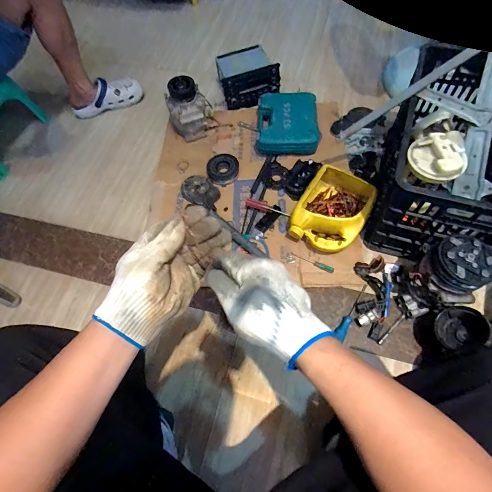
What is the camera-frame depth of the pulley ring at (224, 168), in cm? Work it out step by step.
Opposite edges: (206, 169), (239, 169)
True size across the line of sight ≈ 10.6 cm
Size in pixels = 239 − 206 = 33 px
Focal length ≈ 310 px
Distance = focal length × true size / size in pixels = 310 × 10.6 / 33 = 99.6 cm
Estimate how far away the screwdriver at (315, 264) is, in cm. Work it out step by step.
Opposite edges: (290, 253), (333, 271)
True size across the line of sight ≈ 12.6 cm
Size in pixels = √((333 − 290)² + (271 − 253)²) = 47 px
Distance = focal length × true size / size in pixels = 310 × 12.6 / 47 = 83.1 cm
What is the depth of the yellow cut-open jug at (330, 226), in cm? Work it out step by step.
Opposite edges: (350, 173), (313, 247)
True size across the line of sight ≈ 22.6 cm
Size in pixels = √((350 − 313)² + (247 − 173)²) = 83 px
Distance = focal length × true size / size in pixels = 310 × 22.6 / 83 = 84.4 cm
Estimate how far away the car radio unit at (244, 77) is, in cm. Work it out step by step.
Opposite edges: (219, 83), (280, 66)
True size across the line of sight ≈ 23.3 cm
Size in pixels = √((280 − 219)² + (83 − 66)²) = 63 px
Distance = focal length × true size / size in pixels = 310 × 23.3 / 63 = 114.7 cm
